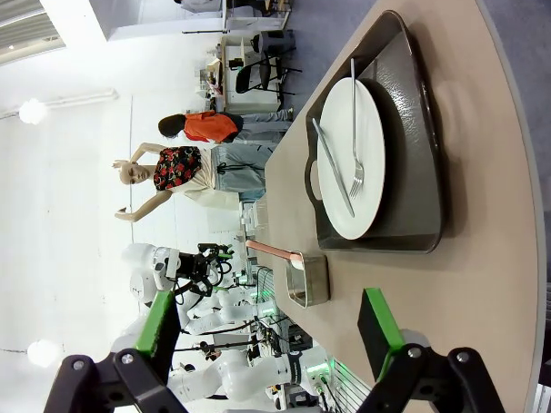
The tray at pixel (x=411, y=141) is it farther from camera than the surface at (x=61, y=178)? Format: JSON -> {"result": false}
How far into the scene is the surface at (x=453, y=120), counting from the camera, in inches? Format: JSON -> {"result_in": 11.8}
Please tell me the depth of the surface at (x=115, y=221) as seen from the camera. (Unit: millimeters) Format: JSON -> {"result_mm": 4049}
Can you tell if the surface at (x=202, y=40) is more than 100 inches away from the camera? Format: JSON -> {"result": true}
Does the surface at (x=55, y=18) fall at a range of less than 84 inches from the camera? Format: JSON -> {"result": false}
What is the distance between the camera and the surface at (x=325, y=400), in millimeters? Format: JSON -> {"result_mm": 1070}
